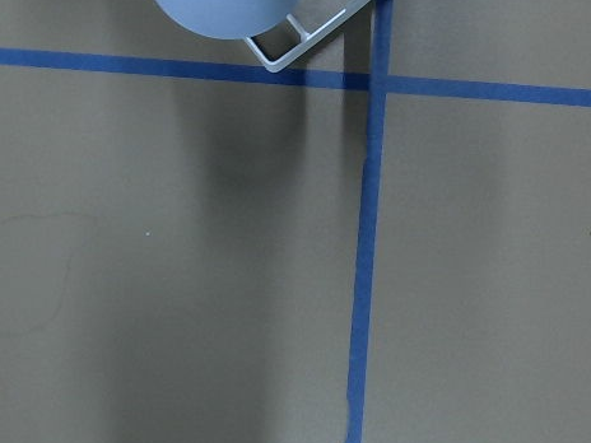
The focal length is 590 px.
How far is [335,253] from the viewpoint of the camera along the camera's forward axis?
33.9cm

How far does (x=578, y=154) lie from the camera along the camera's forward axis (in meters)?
0.34

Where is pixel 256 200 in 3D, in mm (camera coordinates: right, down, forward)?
(-23, -12, 342)

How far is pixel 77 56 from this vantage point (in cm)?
35.0

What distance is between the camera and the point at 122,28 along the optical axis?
1.146 ft

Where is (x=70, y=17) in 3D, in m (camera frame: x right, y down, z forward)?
(-0.134, -0.122, 0.351)

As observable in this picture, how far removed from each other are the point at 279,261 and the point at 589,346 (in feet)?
0.60

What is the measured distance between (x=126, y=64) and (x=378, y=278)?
0.19 meters

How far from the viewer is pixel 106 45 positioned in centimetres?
34.9

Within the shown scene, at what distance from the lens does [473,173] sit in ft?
1.11

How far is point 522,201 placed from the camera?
0.34 metres

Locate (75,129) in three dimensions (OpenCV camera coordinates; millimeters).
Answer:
(-129, -54, 348)

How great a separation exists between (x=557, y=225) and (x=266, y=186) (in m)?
0.17

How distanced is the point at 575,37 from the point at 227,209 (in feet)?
0.74

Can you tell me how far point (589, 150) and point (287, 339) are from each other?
0.674ft

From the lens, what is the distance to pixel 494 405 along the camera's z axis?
33.4 cm

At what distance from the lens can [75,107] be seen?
1.144 ft

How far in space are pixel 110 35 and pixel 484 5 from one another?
0.22 m
